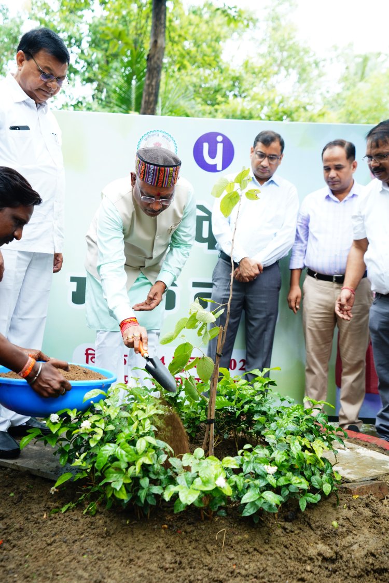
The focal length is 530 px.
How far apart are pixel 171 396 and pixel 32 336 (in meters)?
1.08

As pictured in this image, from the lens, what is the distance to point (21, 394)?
2.17 meters

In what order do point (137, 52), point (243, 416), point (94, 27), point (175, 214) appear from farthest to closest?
point (94, 27) > point (137, 52) > point (175, 214) > point (243, 416)

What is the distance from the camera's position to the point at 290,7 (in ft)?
103

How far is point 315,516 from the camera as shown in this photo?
210cm

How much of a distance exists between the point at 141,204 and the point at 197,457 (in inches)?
56.2

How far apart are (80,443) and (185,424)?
0.66 metres

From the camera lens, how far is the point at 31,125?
2969 millimetres

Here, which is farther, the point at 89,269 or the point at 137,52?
the point at 137,52

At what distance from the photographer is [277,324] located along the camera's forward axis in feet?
14.3

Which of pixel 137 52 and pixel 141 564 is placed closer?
pixel 141 564

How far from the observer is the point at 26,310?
305 centimetres

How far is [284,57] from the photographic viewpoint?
91.6 ft

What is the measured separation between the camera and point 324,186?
437 centimetres

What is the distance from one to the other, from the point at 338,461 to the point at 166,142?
271 cm

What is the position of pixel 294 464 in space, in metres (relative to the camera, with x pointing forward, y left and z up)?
(2.09, -0.40, -0.68)

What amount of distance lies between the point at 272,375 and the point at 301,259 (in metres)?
0.98

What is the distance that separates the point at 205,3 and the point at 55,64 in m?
11.3

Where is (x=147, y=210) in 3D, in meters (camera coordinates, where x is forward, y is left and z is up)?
(2.79, 0.25, 0.43)

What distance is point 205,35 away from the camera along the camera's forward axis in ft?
62.0

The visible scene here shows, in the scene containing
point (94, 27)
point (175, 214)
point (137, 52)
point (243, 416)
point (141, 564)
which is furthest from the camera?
point (94, 27)

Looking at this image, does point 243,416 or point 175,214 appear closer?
point 243,416

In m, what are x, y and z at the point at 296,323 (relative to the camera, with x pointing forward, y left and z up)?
(4.40, -0.85, -0.27)
